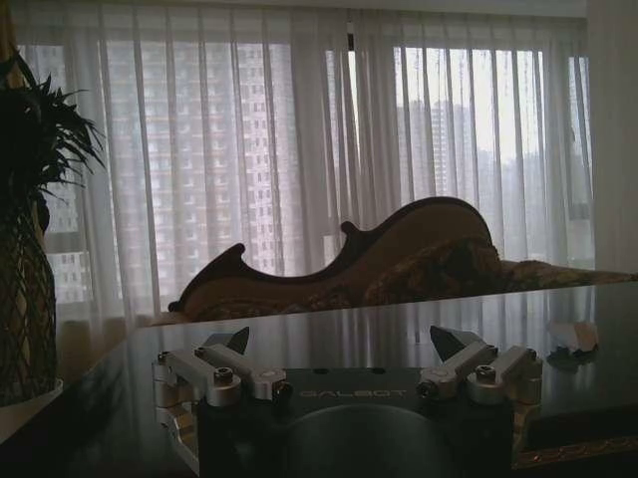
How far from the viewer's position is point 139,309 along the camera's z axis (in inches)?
93.49

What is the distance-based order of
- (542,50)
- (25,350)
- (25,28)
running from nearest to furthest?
(25,350) → (25,28) → (542,50)

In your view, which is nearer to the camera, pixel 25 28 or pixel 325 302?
pixel 325 302

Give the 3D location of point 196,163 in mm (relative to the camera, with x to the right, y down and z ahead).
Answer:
(-755, -489, 2404)

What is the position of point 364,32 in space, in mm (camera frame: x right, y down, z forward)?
(296, -1405, 2596)

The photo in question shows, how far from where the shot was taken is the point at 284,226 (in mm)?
2512

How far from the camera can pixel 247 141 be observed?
2.456 meters

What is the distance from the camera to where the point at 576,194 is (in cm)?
292.0

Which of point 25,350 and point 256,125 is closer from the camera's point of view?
point 25,350

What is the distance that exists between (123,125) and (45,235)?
79.5 cm

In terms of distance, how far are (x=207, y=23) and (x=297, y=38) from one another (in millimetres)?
556

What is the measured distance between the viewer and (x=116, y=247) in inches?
92.72

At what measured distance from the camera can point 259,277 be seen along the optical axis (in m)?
1.911

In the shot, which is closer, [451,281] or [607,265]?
[451,281]

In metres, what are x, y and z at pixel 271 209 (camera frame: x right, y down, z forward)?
(-0.306, -0.214, 2.495)

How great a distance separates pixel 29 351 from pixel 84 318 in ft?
2.330

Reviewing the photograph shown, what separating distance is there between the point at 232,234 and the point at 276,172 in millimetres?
478

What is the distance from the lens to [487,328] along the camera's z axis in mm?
545

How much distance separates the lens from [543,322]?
558 millimetres

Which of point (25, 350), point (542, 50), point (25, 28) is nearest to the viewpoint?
point (25, 350)

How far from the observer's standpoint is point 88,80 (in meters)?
2.299

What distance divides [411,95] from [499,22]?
870 millimetres

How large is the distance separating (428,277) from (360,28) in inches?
70.68
